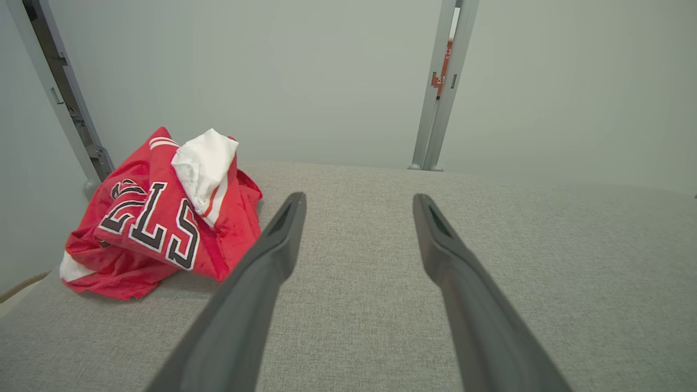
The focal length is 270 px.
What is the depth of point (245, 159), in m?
0.792
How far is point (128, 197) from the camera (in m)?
0.229
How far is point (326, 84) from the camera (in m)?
0.676
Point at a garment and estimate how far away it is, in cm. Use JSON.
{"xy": [170, 221], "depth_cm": 22.1}
